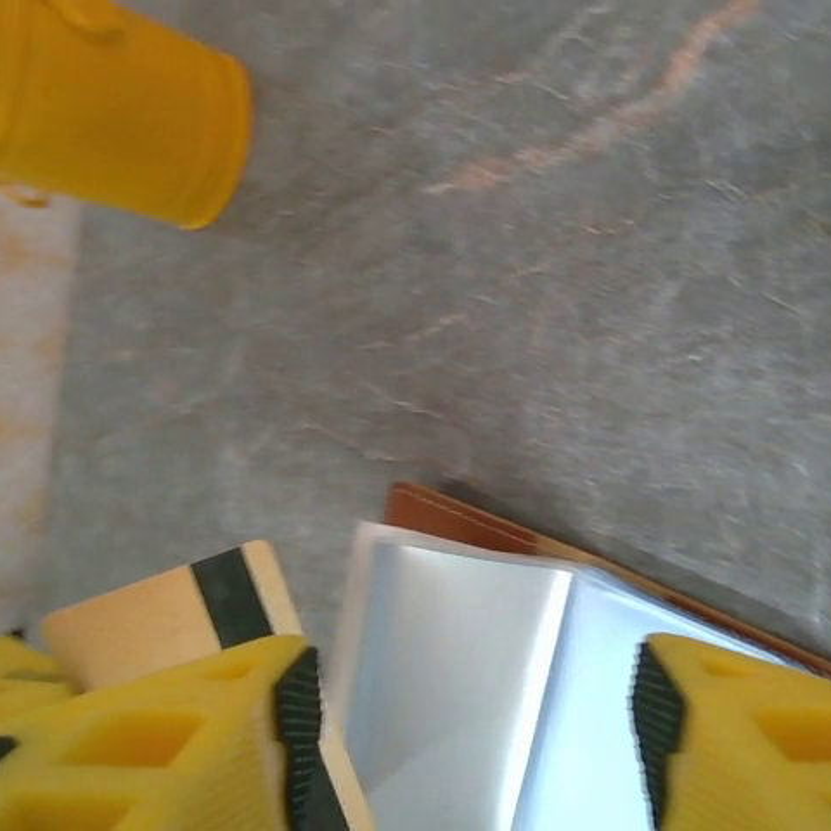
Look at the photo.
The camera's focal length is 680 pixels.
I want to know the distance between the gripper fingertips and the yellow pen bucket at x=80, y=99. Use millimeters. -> 294 mm
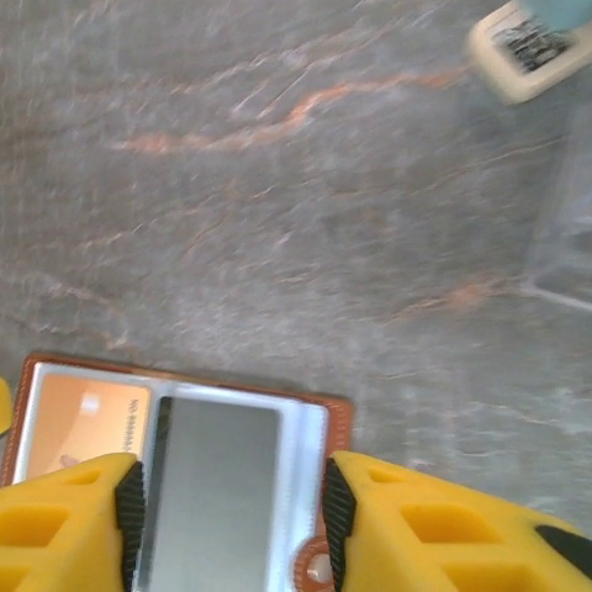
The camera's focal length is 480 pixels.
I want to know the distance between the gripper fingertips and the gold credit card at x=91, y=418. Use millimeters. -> 144 mm
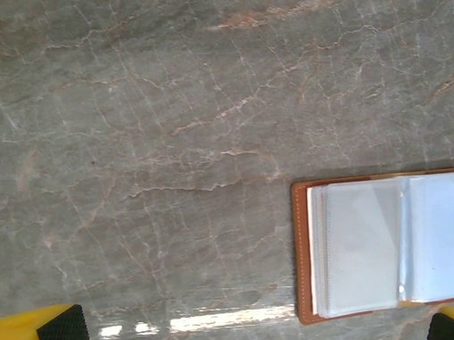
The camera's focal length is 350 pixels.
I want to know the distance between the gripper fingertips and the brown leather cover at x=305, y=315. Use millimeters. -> 172 mm
